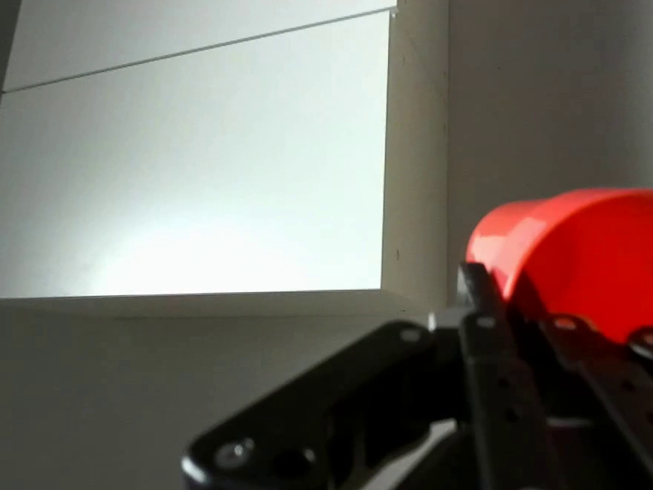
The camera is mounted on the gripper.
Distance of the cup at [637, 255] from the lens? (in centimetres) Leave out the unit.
17.9
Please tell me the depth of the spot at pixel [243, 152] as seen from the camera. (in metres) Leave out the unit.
0.983
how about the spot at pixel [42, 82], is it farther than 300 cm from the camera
no
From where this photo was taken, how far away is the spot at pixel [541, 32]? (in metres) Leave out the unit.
1.142
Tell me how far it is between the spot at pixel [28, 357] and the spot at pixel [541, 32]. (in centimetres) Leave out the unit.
148.4
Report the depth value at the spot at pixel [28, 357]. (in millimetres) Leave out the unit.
1496
